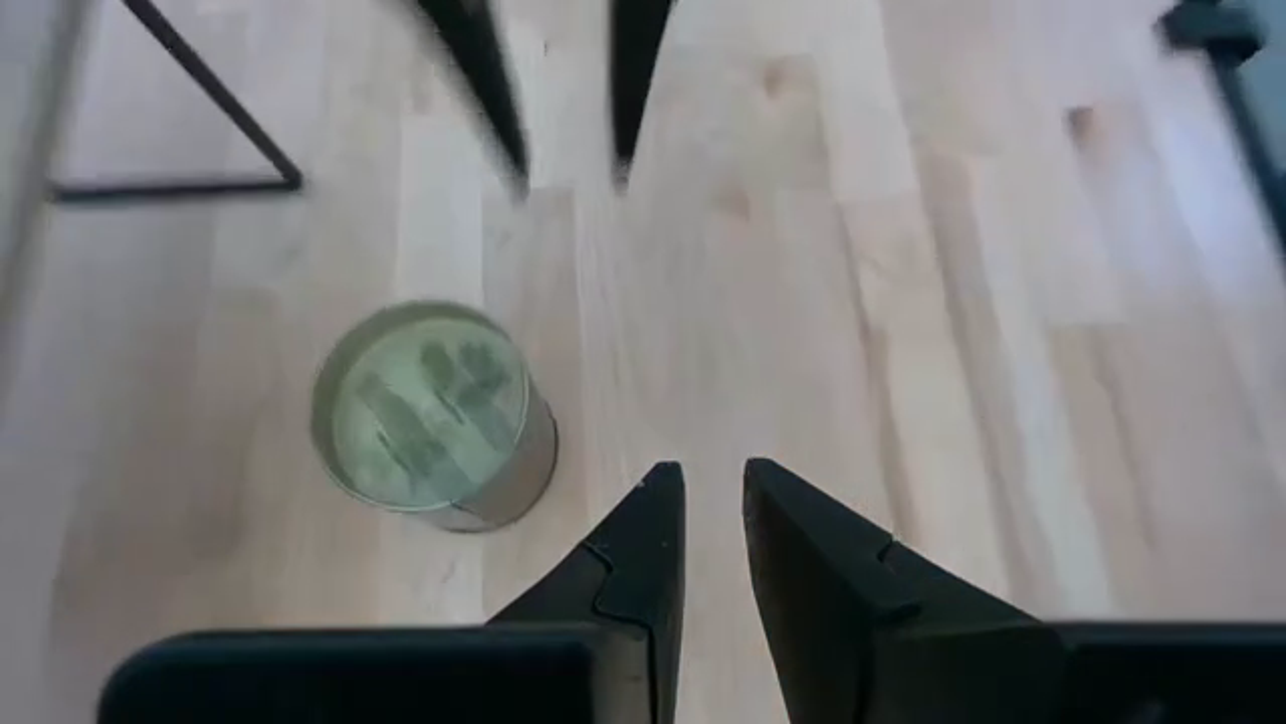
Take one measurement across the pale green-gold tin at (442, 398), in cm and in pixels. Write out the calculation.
Real span ~ 7.7 cm
Edge pixels: (407, 512), (470, 310)
Apparent span = sqrt((470 - 407)**2 + (512 - 310)**2) = 212 px
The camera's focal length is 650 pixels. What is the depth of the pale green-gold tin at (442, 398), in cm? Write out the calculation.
Distance = focal length * real span / apparent span = 650 * 7.7 / 212 = 23.6 cm
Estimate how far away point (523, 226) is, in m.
0.35
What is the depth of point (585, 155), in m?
0.36
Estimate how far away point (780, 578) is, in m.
0.09
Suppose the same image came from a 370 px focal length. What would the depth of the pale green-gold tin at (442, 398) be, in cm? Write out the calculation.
Distance = focal length * real span / apparent span = 370 * 7.7 / 212 = 13.4 cm
